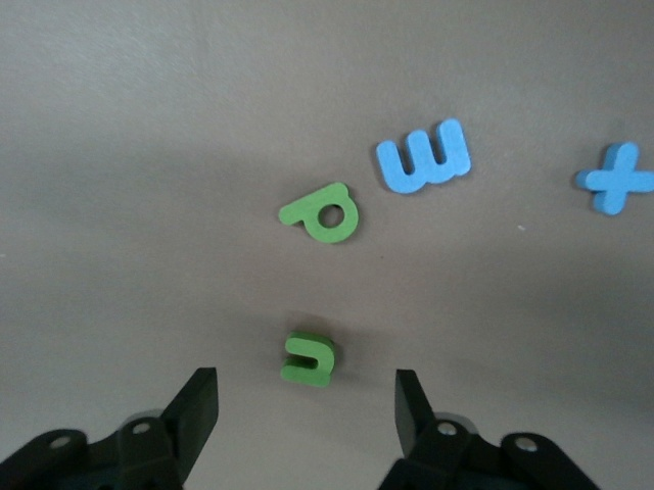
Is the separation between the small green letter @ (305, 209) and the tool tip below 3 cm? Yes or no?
no

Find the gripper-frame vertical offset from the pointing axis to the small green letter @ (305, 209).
up: 7.8 cm

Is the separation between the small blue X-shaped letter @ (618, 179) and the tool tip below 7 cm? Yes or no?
no

